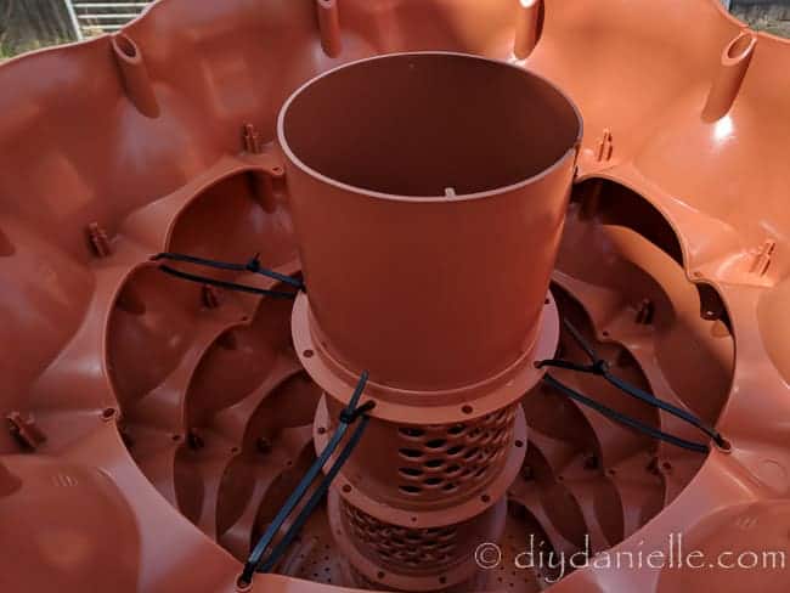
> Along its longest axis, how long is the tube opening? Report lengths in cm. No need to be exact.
17 cm
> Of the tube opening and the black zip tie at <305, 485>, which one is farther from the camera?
the tube opening
